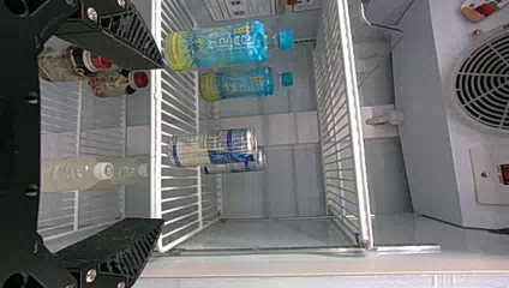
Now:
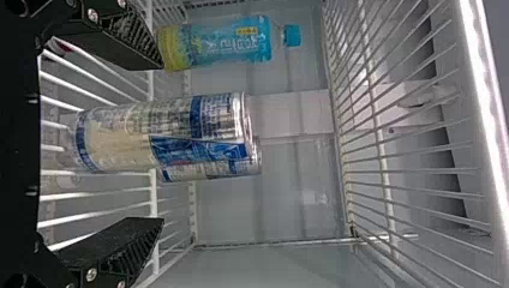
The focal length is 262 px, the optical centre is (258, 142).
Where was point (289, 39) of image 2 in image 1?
[285, 82]
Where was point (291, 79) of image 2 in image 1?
[290, 104]
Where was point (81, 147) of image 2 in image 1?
[174, 154]
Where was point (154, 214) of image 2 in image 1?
[198, 193]
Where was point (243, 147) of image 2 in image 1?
[251, 155]
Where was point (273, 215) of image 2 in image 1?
[275, 199]
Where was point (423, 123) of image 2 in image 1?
[384, 136]
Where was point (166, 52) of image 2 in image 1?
[205, 90]
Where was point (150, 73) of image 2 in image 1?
[197, 106]
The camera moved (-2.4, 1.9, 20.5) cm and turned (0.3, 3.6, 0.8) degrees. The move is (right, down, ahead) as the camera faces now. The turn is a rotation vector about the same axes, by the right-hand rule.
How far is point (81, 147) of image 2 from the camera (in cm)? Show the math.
Match in image 1: (174, 154)
Lens distortion: small
Without the rotation = (174, 154) rotated by (-0.3, -3.6, -0.8) degrees = (156, 157)
Shift in x = 156 - 81 = 75 px
Pixels from centre = 156 - 258 = -102 px
Depth = (focal length × move right - pixels from centre × move ahead) / shift = (262 × (-2.4) - (-102) × 20.5) / 75 = (-628.8 - (-2091)) / 75 = 1462.2 / 75 = 19.5 cm
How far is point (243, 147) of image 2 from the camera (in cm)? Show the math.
Match in image 1: (251, 155)
Lens distortion: small
Without the rotation = (251, 155) rotated by (-0.3, -3.6, -0.8) degrees = (235, 157)
Shift in y = 157 - 147 = 10 px
Pixels from centre = 157 - 142 = 15 px
Depth = (focal length × move down - pixels from centre × move ahead) / shift = (262 × 1.9 - 15 × 20.5) / 10 = (497.8 - 307.5) / 10 = 190.3 / 10 = 19.0 cm
